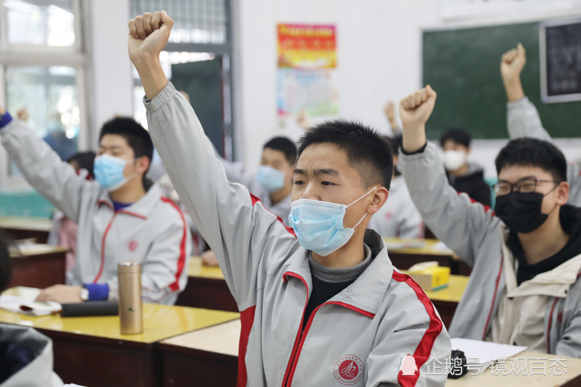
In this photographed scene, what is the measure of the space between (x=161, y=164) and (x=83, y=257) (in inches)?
63.6

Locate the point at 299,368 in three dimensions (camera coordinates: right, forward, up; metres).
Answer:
(0.02, 1.29, -0.39)

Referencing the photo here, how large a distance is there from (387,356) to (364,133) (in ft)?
1.77

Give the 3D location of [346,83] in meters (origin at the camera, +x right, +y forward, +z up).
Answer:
(0.61, 6.37, 1.20)

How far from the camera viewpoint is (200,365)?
1754 mm

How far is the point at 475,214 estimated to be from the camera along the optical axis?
2.21 m

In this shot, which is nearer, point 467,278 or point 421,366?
point 421,366

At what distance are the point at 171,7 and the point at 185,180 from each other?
5352 millimetres

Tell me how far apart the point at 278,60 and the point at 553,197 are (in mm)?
4686

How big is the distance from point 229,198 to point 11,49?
5.29 meters

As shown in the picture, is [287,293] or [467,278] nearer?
[287,293]

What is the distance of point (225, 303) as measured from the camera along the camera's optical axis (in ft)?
9.63

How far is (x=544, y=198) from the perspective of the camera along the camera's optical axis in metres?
1.99

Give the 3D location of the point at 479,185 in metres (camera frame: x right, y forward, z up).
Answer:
(1.49, 4.59, 0.06)

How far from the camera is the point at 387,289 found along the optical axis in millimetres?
1324

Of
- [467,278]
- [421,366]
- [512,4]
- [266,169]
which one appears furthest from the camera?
[512,4]

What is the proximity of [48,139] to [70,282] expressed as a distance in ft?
10.6

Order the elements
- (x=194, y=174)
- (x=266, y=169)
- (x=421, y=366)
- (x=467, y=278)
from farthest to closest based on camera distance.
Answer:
(x=266, y=169) > (x=467, y=278) > (x=194, y=174) > (x=421, y=366)

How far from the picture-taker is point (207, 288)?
298cm

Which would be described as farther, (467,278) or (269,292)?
(467,278)

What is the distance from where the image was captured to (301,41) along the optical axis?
6328mm

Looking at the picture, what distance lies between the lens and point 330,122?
1.48m

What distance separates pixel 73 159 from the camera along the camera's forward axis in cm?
433
